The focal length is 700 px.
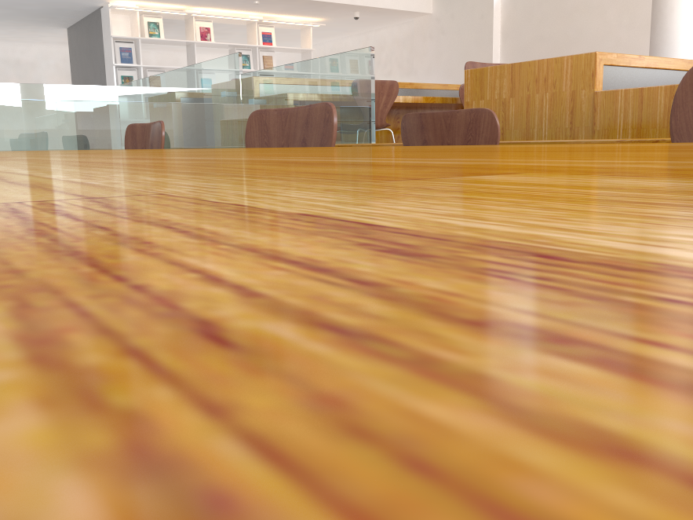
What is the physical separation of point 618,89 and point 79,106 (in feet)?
7.03

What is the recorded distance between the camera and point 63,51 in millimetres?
11975

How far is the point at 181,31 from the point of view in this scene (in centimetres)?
1069

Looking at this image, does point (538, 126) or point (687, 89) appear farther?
point (538, 126)

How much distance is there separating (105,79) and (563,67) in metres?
7.28

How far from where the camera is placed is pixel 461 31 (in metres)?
9.17

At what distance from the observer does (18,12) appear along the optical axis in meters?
8.95

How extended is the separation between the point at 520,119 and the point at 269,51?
7322 millimetres

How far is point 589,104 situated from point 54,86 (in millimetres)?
5952

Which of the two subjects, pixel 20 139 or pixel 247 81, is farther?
pixel 247 81

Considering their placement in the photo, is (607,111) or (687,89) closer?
(687,89)

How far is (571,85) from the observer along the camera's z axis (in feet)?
9.58

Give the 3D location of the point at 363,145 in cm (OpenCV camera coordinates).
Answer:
(6, -42, 255)

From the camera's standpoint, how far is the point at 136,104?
116 inches

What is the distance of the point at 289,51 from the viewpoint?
33.0 feet

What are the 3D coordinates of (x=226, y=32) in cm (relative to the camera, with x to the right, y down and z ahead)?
(-187, -353, 1085)

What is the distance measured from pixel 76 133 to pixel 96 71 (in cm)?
701

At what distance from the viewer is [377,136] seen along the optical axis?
5.73 meters

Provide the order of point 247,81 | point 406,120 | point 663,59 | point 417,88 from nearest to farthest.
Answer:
point 406,120
point 663,59
point 247,81
point 417,88

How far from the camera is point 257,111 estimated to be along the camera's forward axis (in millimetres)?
1631

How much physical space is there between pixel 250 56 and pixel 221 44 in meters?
0.49

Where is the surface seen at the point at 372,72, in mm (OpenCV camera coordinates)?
(139, -1008, 3761)

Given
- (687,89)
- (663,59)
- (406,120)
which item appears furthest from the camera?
(663,59)
